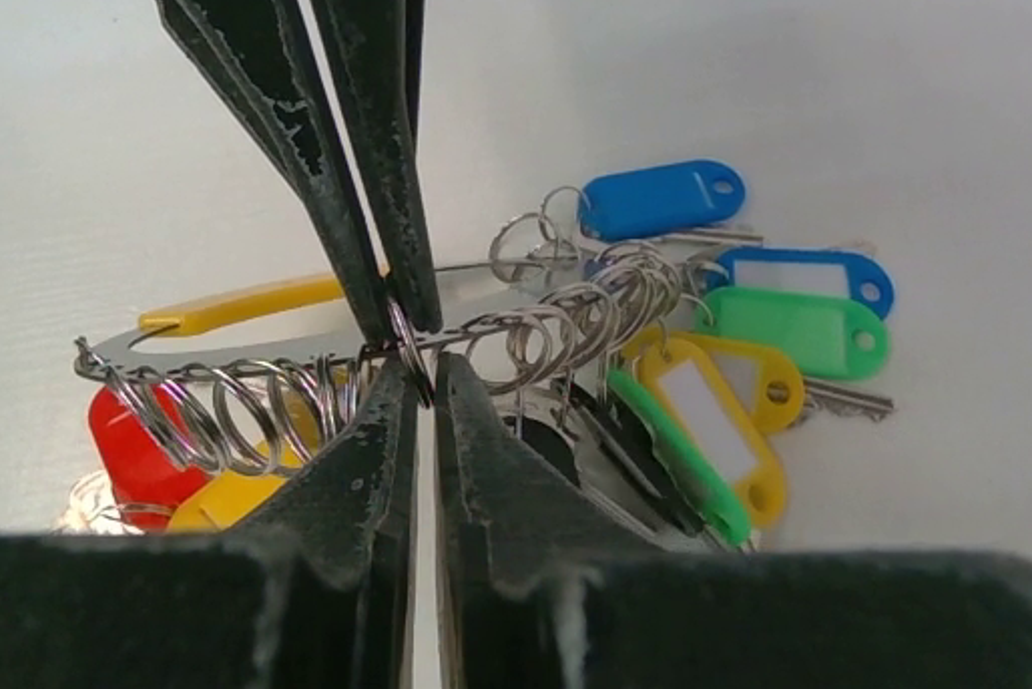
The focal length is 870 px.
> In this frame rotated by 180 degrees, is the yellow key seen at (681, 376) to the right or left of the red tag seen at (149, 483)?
left
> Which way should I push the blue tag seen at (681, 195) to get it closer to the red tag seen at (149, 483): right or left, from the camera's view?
left
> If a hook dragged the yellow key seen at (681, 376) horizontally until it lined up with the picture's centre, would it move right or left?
left
